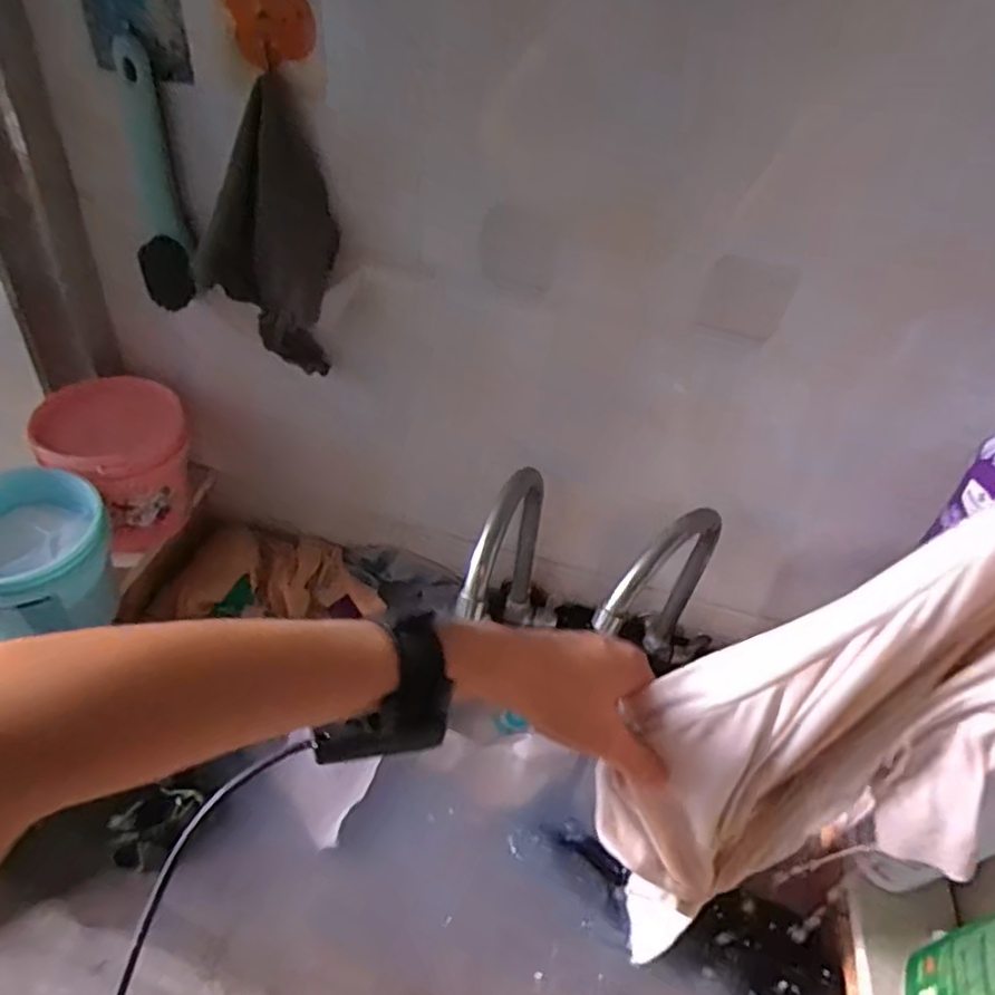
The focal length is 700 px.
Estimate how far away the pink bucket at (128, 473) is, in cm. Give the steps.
Edge pixels: (122, 375), (122, 561)
Real size: about 17.2 cm
Size in the image = 561 - 375 = 186 px
Distance from the camera = focal length * real size / size in the image = 700 * 17.2 / 186 = 64.7 cm
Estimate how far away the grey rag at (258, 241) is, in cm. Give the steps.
Edge pixels: (284, 77), (262, 342)
Real size: about 20.4 cm
Size in the image = sqrt((284 - 262)^2 + (342 - 77)^2) = 266 px
Distance from the camera = focal length * real size / size in the image = 700 * 20.4 / 266 = 53.7 cm
